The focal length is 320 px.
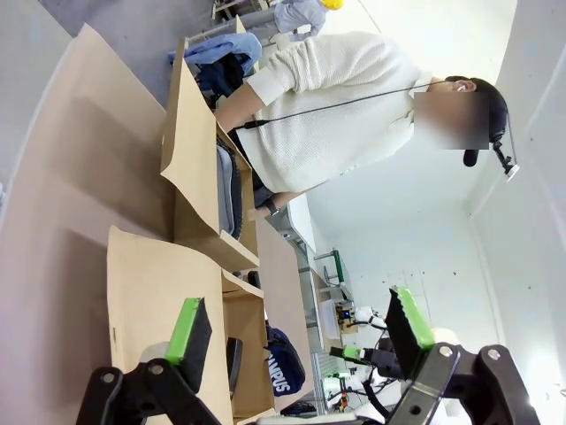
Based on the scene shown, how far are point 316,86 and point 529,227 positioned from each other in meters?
3.242

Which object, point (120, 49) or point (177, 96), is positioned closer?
point (177, 96)

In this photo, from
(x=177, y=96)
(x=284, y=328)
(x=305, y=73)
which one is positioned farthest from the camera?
(x=284, y=328)

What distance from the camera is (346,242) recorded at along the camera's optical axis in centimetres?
429.7

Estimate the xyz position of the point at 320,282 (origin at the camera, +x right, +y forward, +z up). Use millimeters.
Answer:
(306, 2552, -524)

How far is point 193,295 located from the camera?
0.372m

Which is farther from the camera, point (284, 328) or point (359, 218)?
point (359, 218)

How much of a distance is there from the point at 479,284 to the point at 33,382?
14.359 feet

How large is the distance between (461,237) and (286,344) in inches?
156.49

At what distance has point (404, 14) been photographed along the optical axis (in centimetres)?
234.4

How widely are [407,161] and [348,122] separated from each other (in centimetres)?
285.6

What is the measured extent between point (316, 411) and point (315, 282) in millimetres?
967

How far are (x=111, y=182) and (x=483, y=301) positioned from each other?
424.1 centimetres

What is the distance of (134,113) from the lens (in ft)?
1.514

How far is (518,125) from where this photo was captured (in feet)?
8.684

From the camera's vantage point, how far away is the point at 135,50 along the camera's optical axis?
170.1 cm

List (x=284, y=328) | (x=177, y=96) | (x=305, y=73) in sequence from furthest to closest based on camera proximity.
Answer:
(x=284, y=328), (x=305, y=73), (x=177, y=96)

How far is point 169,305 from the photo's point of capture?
0.328 metres

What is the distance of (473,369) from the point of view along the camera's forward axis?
8.7cm

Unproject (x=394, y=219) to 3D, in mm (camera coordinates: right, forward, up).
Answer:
(1551, 4263, -27)

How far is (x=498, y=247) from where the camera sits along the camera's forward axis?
11.094 ft

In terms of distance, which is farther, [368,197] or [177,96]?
[368,197]

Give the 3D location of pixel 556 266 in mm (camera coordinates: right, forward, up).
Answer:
(2682, 2287, -487)
